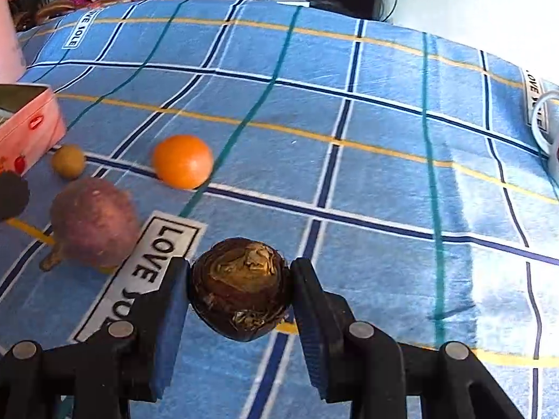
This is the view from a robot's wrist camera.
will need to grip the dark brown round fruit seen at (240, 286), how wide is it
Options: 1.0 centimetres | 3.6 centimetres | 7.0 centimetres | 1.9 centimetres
3.6 centimetres
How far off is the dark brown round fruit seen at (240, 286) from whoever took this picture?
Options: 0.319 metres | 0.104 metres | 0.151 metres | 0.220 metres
0.104 metres
